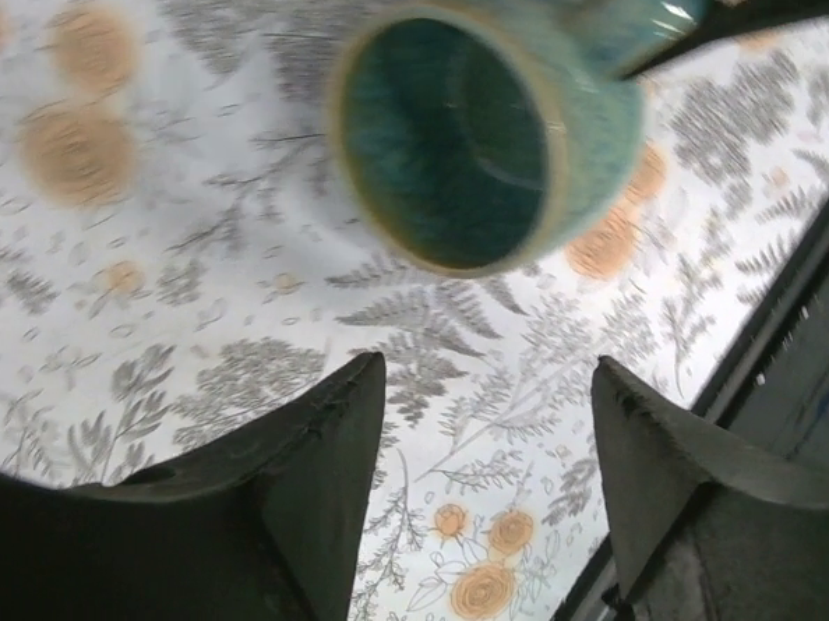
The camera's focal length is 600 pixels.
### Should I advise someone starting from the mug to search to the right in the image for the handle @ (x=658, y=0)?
Yes

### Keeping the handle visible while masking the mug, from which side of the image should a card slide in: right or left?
Left

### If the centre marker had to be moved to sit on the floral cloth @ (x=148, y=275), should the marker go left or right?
Left

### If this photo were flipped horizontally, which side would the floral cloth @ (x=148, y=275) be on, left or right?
Right

